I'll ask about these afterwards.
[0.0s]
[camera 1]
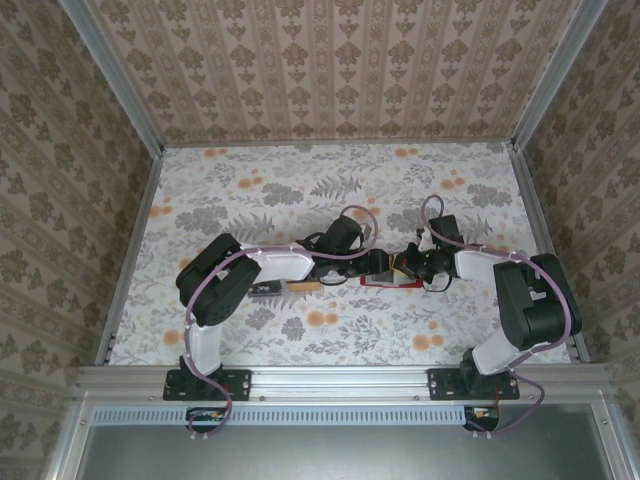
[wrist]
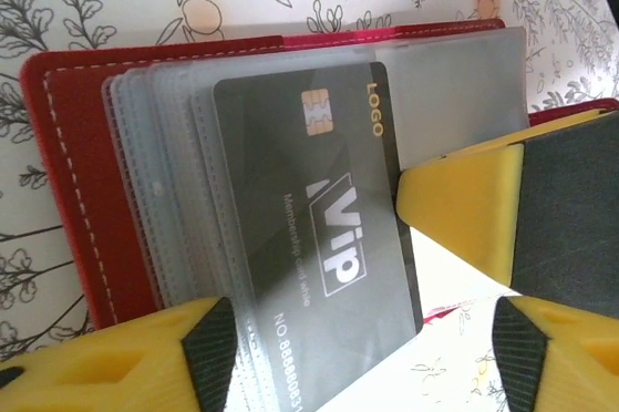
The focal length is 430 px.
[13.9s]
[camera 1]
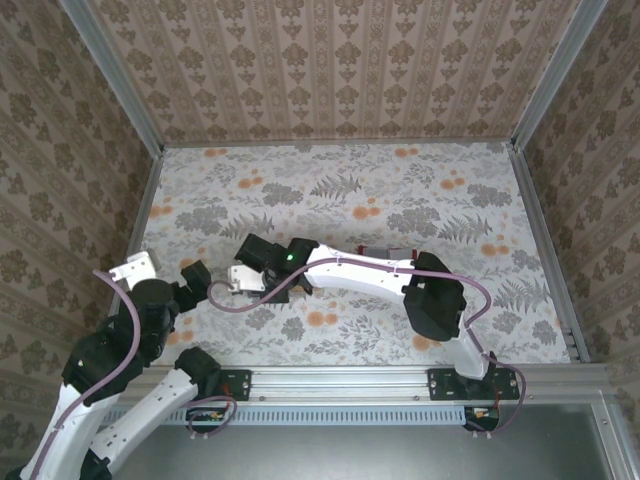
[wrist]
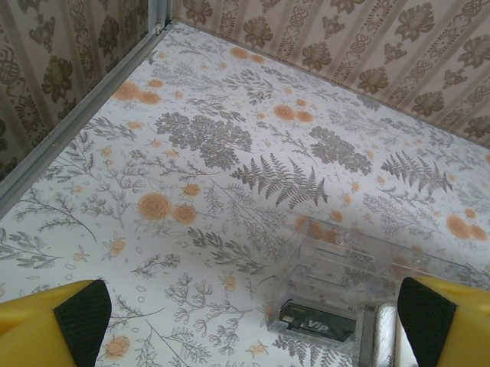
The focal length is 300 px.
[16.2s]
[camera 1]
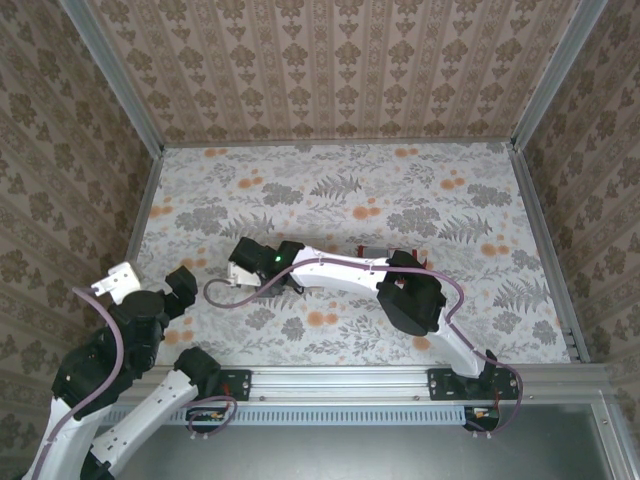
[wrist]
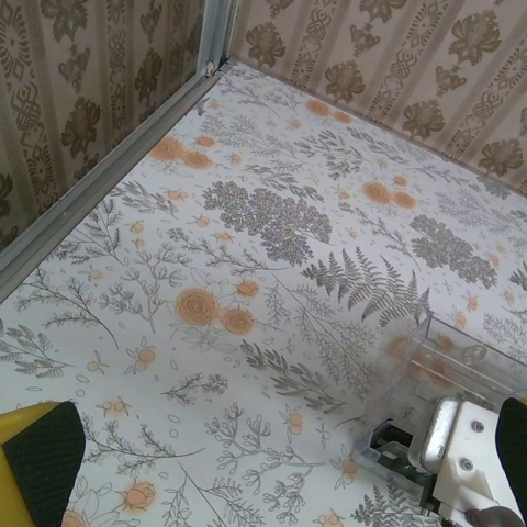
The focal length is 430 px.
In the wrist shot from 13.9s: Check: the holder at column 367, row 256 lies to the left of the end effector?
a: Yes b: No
b
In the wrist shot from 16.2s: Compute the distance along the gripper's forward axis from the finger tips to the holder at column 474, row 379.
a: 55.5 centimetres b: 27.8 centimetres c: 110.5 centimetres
b
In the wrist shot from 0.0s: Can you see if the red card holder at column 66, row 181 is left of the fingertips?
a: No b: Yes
b
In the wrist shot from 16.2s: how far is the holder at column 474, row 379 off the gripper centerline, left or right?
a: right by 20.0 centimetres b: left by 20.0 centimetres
a
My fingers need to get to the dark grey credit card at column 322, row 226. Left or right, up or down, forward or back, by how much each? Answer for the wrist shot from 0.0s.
Left by 1.1 centimetres / up by 0.8 centimetres / forward by 2.3 centimetres.
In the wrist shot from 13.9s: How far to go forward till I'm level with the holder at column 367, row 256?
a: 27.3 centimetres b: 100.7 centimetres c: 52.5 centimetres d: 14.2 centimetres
a
